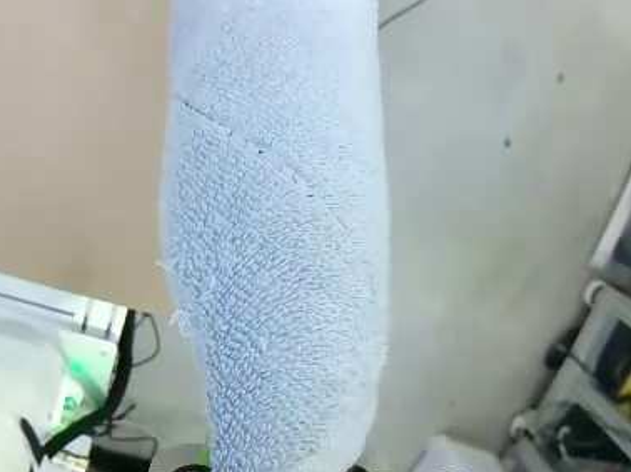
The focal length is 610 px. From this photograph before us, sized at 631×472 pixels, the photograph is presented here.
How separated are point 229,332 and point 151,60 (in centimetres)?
41.9

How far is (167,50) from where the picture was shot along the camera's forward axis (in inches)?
18.55

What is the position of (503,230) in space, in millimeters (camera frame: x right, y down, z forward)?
(530, -15, 1659)

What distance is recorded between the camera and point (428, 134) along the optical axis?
1516 millimetres

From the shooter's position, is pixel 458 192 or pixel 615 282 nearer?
pixel 458 192

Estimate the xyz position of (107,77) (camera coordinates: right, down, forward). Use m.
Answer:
(-0.169, -0.131, 0.467)

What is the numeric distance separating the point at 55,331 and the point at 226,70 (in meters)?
0.647

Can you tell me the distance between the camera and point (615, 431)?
148.1 centimetres

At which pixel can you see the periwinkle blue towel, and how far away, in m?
(272, 204), 0.103 m

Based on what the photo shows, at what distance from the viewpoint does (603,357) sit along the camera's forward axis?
1664 mm

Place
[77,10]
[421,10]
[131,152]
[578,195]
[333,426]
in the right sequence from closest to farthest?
[333,426] < [77,10] < [131,152] < [421,10] < [578,195]

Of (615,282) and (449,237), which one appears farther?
(615,282)

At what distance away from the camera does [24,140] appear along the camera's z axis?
0.467 metres

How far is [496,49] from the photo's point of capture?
1483 mm

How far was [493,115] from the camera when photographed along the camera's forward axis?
1.539m

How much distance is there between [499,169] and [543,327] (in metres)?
0.556

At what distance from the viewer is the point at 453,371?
1.782m

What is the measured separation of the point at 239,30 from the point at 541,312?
1.847m
